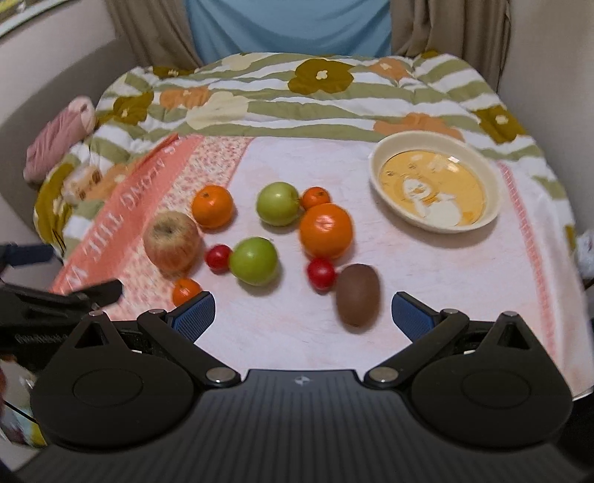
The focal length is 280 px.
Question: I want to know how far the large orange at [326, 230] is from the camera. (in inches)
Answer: It's 11.3 in away.

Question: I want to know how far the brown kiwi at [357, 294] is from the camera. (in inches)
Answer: It's 10.0 in away.

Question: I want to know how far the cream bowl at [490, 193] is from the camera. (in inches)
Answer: It's 12.8 in away.

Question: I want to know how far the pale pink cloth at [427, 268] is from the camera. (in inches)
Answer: It's 11.5 in away.

